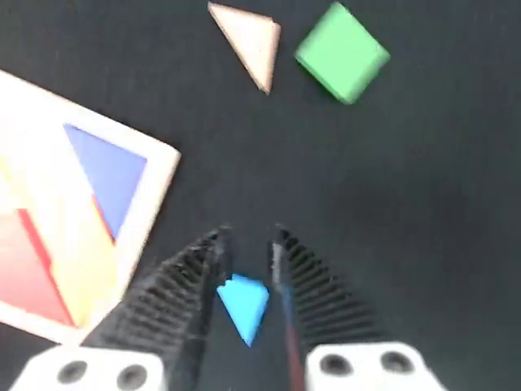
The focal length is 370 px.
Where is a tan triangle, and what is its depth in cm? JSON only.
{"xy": [249, 39], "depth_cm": 20.6}
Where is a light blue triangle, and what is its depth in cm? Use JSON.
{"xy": [243, 306], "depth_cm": 21.1}
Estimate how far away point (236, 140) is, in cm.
21.1
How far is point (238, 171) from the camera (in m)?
0.213
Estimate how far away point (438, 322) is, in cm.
24.1
